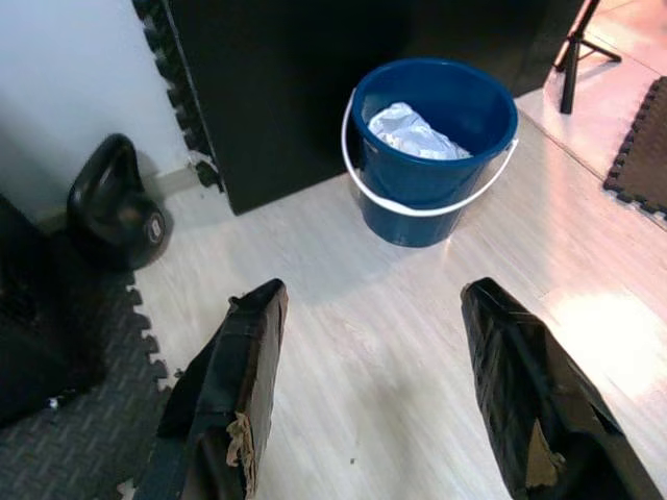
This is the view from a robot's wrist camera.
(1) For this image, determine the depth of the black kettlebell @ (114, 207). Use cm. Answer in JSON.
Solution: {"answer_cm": 77.3}
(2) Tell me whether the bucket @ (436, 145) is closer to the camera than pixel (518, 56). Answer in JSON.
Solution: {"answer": true}
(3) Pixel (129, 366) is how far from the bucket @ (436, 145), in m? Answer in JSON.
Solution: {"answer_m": 0.709}
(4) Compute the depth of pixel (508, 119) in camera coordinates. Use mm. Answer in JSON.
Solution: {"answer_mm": 749}
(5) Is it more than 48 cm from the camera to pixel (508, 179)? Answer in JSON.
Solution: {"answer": true}
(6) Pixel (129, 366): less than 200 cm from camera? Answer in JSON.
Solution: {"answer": true}
